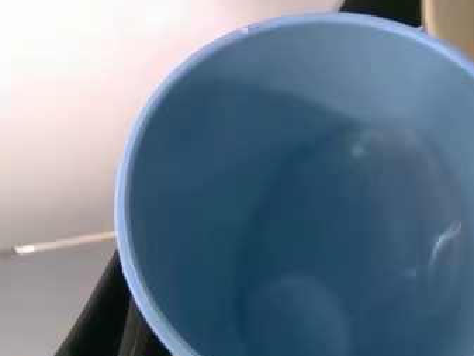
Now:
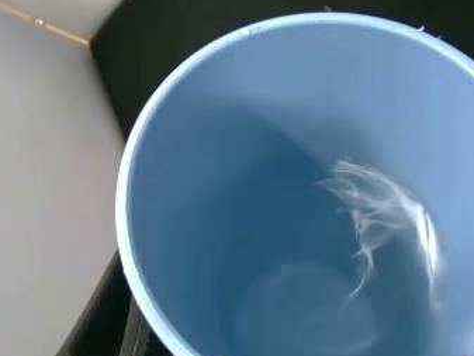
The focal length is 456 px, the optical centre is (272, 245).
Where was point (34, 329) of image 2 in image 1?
out of view
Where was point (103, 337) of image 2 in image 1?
on the gripper
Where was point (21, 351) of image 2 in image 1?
out of view
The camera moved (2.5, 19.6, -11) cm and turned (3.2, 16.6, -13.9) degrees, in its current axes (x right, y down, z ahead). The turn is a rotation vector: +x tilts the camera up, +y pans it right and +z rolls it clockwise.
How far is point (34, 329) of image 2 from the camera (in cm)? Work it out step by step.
Same point in image 1: out of view, so can't triangulate
Estimated depth ~ 33.9 cm
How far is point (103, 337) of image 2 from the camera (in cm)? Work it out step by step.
Same point in image 1: it moves with the camera, so can't triangulate
Estimated depth ~ 8.8 cm
